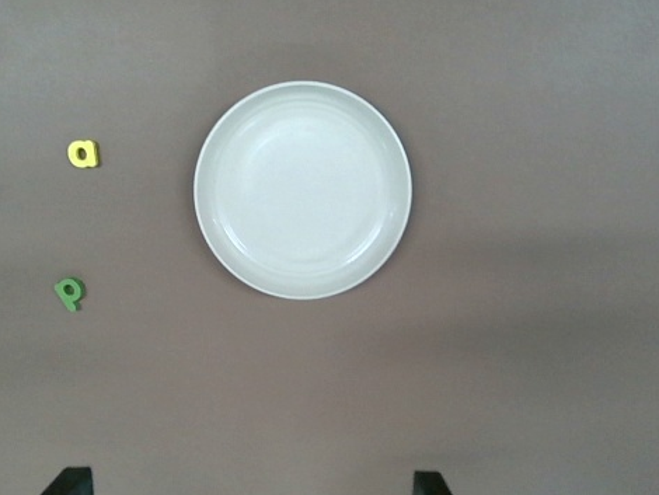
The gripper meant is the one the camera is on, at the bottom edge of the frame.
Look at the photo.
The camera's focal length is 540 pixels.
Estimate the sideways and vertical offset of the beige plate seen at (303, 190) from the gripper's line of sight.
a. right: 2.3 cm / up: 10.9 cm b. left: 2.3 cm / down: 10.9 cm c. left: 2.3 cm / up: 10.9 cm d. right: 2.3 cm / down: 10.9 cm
a.
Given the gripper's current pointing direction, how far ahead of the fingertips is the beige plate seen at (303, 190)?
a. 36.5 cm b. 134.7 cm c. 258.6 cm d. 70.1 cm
a.
